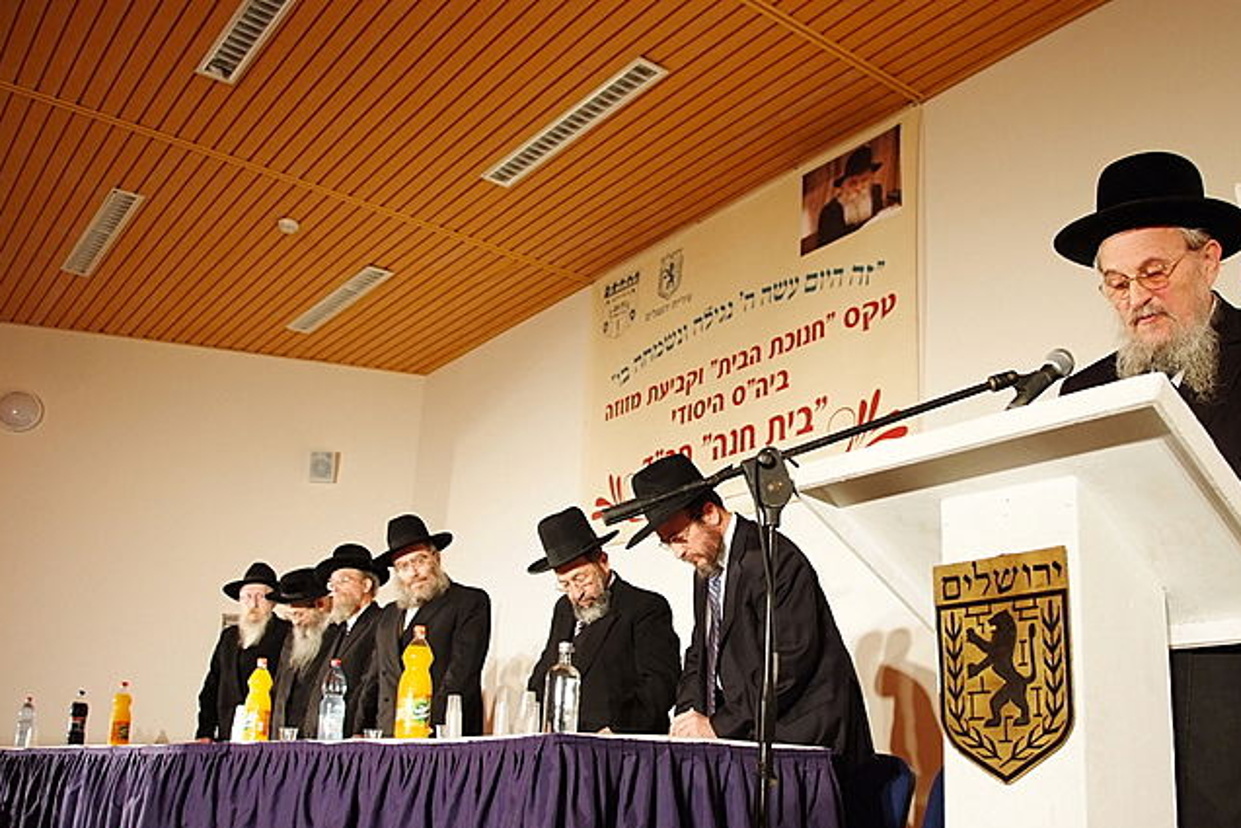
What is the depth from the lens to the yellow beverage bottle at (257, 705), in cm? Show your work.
Opposite edges: (259, 657), (252, 741)
True size across the view ≈ 33.3 cm
Size in the image = √((259 − 252)² + (741 − 657)²) = 84 px
Focal length ≈ 1130 px
Distance from the camera = focal length × true size ÷ size in the image = 1130 × 33.3 ÷ 84 = 448.0 cm
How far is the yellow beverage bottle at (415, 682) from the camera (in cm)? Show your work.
Opposite edges: (414, 626), (414, 739)
True size across the view ≈ 32.9 cm
Size in the image = 739 − 626 = 113 px
Distance from the camera = focal length × true size ÷ size in the image = 1130 × 32.9 ÷ 113 = 329.0 cm
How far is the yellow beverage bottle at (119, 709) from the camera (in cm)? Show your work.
Opposite edges: (124, 680), (118, 746)
True size across the view ≈ 33.6 cm
Size in the image = √((124 − 118)² + (746 − 680)²) = 66 px
Distance from the camera = focal length × true size ÷ size in the image = 1130 × 33.6 ÷ 66 = 575.3 cm
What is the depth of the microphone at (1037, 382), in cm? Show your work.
Opposite edges: (1007, 407), (1074, 357)
True size across the view ≈ 14.2 cm
Size in the image = √((1074 − 1007)² + (407 − 357)²) = 84 px
Distance from the camera = focal length × true size ÷ size in the image = 1130 × 14.2 ÷ 84 = 191.0 cm
